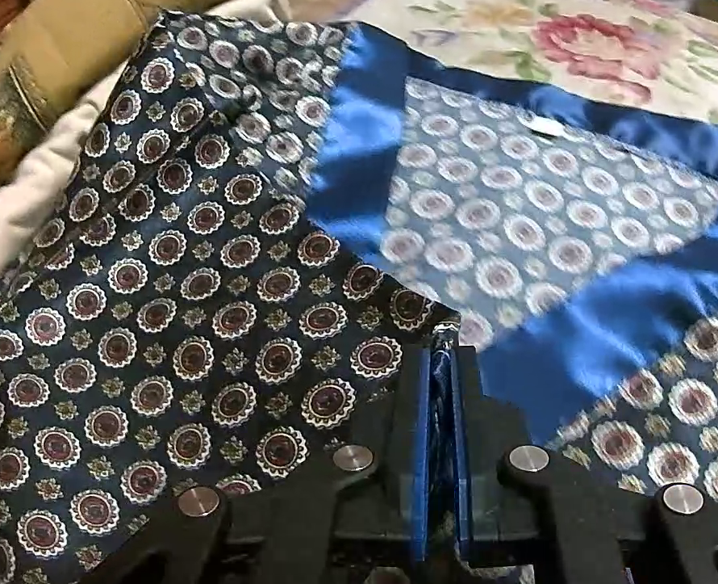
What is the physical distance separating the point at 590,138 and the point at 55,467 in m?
0.272

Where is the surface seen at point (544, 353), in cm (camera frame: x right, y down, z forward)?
(6.2, 2.2, 16.2)

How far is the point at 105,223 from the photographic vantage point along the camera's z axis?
0.197m

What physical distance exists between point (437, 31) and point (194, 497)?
3.051 feet

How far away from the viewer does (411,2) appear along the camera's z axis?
0.881 m

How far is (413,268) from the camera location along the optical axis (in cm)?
18.7

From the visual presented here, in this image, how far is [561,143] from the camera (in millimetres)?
218

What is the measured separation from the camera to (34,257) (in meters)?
0.190

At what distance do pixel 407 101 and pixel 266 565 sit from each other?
226 mm

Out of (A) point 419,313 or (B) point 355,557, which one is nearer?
(B) point 355,557

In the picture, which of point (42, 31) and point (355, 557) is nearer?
point (355, 557)

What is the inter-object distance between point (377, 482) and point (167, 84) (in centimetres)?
20.0

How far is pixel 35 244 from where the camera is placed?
192 millimetres

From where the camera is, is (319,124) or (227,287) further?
(319,124)

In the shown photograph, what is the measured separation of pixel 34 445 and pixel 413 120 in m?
0.220

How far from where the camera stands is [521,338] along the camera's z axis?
0.167m

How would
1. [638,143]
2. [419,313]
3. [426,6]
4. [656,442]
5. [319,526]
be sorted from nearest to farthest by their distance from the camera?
[319,526] → [656,442] → [419,313] → [638,143] → [426,6]

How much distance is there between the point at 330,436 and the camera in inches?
6.06

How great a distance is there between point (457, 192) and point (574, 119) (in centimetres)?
8.4

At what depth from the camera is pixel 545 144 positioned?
21.8 cm

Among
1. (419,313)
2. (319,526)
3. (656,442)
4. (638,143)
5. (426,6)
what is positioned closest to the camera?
(319,526)

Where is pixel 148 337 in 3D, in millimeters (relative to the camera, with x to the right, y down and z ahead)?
(-79, 18, 176)

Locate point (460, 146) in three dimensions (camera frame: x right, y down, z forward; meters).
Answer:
(0.046, -0.067, 0.221)
